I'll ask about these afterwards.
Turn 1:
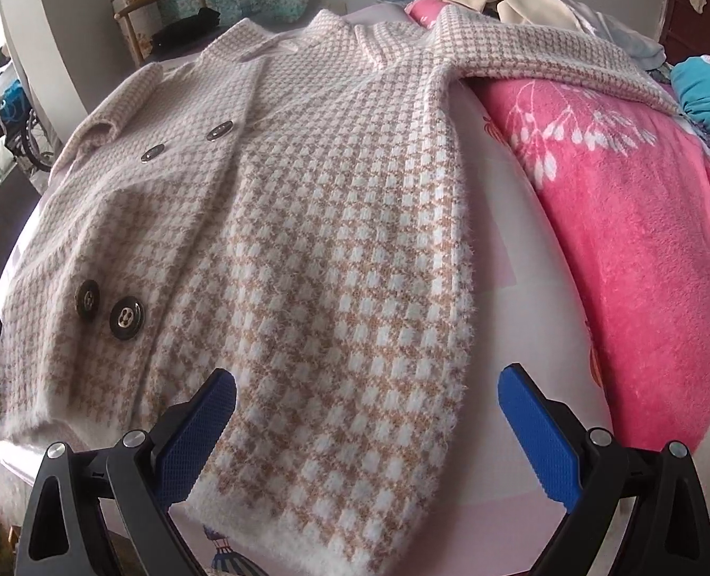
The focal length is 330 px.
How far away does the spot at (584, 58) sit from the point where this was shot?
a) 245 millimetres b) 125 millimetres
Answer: a
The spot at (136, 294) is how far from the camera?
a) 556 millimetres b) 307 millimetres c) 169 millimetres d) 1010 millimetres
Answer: c
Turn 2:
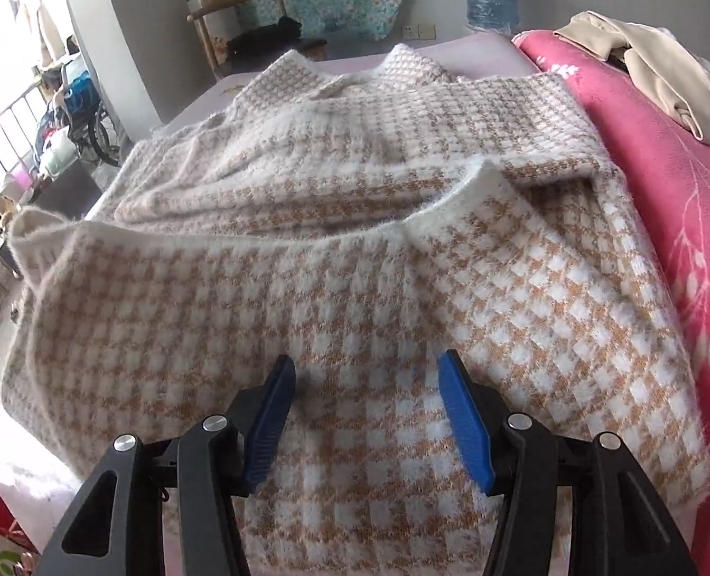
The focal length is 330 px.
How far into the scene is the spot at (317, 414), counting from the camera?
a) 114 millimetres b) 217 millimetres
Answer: a
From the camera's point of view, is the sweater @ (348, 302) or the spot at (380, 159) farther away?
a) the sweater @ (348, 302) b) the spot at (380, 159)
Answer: b
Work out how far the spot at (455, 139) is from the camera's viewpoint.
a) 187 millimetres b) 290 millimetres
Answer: a
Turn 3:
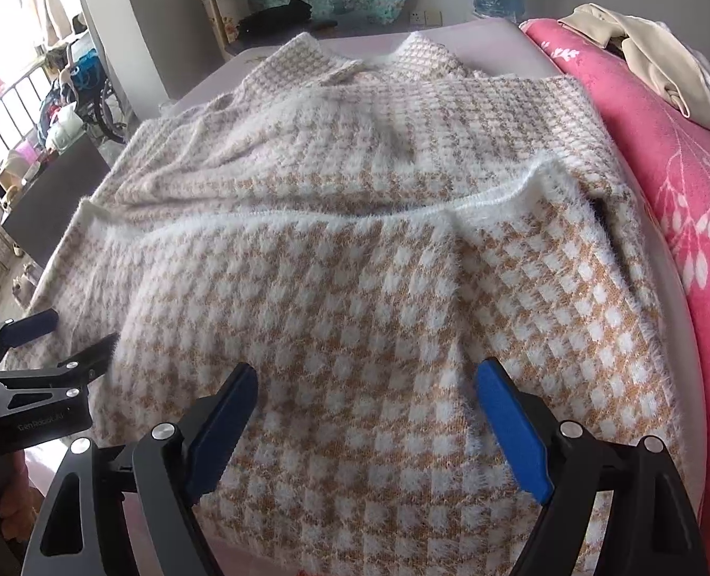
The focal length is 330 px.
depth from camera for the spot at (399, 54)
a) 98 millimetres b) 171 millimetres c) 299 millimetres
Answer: c
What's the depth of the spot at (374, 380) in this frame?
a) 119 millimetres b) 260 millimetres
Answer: a
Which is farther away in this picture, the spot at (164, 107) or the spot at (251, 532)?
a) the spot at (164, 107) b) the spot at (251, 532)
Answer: a
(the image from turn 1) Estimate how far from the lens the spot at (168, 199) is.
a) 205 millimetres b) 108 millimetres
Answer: a
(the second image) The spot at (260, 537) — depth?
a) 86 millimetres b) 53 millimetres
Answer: a
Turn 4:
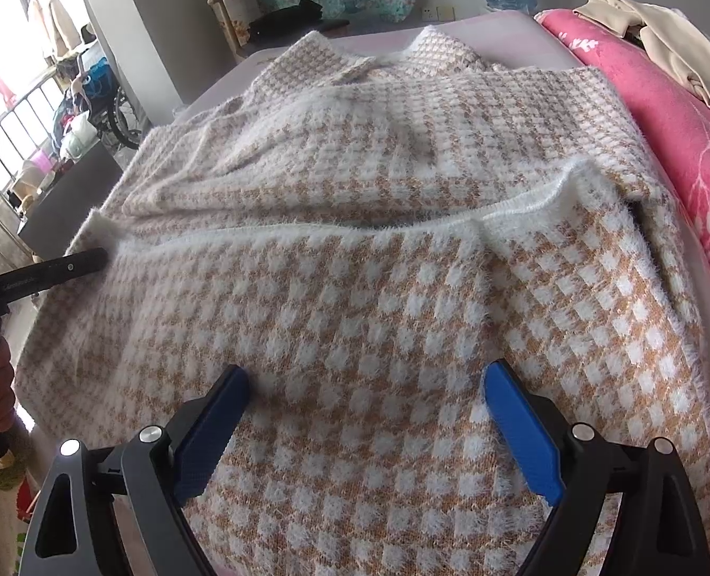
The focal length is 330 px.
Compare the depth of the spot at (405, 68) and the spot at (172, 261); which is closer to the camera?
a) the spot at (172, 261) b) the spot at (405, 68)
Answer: a
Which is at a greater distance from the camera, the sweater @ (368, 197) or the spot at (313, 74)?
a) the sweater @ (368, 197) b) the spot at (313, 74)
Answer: b
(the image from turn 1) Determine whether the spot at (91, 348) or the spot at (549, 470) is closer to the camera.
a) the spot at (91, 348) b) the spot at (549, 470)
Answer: b
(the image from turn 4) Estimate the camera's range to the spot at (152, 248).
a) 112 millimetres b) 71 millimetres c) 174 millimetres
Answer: c
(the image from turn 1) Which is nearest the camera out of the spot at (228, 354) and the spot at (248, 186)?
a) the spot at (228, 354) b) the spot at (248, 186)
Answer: a
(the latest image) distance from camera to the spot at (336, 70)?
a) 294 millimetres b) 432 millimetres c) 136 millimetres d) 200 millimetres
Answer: a
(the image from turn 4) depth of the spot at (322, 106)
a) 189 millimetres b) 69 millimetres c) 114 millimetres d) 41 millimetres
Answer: a
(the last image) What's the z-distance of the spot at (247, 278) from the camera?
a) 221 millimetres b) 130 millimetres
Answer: b
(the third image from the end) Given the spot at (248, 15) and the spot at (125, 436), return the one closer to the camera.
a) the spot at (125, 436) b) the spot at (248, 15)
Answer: a
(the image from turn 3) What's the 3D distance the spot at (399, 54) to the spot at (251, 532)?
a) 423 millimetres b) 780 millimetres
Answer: a
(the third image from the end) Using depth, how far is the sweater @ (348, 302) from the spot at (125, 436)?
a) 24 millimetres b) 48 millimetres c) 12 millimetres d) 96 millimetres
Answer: d
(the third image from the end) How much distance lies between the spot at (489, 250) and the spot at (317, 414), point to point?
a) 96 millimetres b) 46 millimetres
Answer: a
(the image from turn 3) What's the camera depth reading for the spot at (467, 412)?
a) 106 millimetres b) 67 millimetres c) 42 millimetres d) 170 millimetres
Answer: a
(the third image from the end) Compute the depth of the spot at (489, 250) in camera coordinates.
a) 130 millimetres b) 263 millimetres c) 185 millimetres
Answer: a
